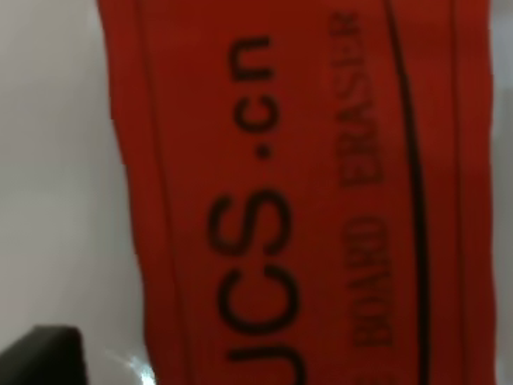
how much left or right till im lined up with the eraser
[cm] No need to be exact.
Left 1 centimetre.
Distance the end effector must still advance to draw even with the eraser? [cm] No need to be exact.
1 centimetre.
